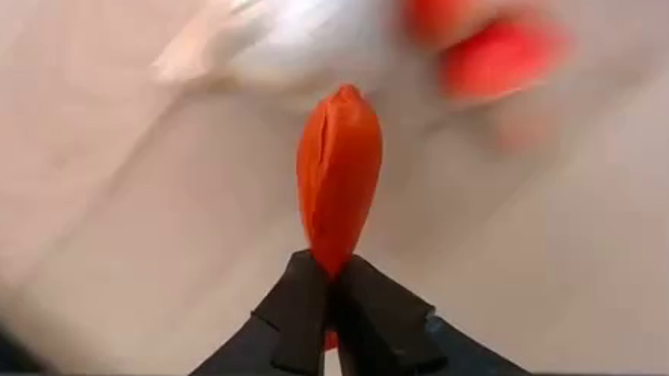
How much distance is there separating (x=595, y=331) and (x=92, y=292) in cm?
16.0

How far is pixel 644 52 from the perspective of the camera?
0.140 meters

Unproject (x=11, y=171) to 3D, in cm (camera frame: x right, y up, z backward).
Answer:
(-10.3, 0.5, -14.6)

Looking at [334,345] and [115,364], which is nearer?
[334,345]

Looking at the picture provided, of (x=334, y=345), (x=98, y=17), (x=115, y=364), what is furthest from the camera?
(x=115, y=364)

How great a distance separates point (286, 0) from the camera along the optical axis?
135 millimetres

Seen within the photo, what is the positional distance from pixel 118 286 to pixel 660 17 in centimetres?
17.5

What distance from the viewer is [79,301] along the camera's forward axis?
15.5cm

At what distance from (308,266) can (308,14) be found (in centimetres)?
7.5

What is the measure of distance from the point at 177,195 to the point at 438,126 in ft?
0.264

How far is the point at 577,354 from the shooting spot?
0.159 metres

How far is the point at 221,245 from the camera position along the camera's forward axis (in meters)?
0.151

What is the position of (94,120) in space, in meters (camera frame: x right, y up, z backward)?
(-0.073, 0.021, -0.142)

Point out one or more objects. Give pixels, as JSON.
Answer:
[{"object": "small orange-red pepper", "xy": [342, 169]}]

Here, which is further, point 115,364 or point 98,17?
point 115,364

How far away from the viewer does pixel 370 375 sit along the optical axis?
0.252 feet

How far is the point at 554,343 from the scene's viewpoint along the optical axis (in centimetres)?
15.8

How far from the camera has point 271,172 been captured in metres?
0.146
